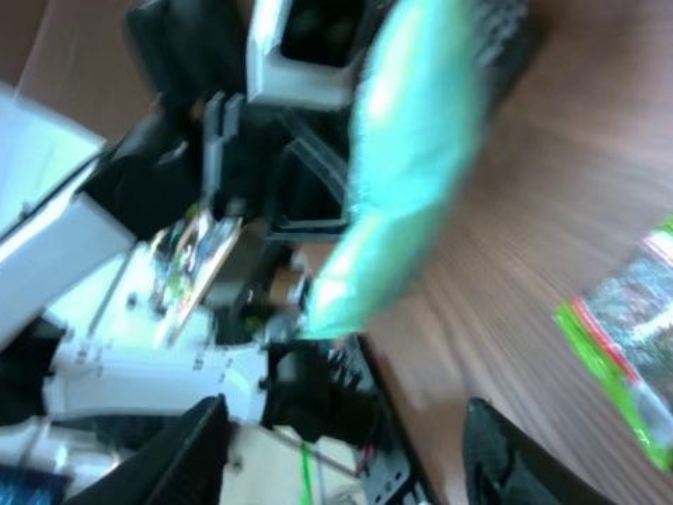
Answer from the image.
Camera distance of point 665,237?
0.335m

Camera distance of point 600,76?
0.482m

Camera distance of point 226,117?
0.212m

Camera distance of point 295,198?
0.218m

